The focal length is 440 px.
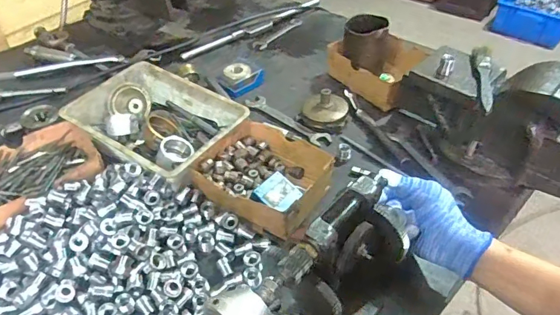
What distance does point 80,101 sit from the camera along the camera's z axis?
68.2 cm

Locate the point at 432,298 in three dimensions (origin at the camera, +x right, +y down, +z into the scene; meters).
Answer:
(0.175, 0.163, 0.508)

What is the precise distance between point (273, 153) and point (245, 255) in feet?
0.603

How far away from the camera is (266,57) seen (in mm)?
896

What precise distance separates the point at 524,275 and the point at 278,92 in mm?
498

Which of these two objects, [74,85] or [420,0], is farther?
[420,0]

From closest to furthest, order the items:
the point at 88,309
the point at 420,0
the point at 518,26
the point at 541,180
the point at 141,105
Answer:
the point at 88,309 < the point at 541,180 < the point at 141,105 < the point at 518,26 < the point at 420,0

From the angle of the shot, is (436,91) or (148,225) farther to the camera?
(436,91)

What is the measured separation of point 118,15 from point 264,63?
372mm

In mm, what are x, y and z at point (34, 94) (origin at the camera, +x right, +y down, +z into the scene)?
(-449, -114, 790)

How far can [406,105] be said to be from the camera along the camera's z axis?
0.744 m

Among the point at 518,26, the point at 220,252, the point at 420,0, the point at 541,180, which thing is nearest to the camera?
the point at 220,252

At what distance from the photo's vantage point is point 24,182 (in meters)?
0.607

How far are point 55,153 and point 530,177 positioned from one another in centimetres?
69.1

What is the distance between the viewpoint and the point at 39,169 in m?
0.626

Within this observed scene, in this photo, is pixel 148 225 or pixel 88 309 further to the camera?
pixel 148 225

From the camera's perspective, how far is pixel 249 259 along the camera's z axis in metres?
0.521

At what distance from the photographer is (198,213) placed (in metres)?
0.580

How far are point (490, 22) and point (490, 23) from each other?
12 mm

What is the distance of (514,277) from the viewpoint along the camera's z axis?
445 mm

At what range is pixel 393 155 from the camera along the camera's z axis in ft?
2.205

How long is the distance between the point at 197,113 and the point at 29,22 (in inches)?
65.30

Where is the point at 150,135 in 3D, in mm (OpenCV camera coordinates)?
(-188, -31, 630)
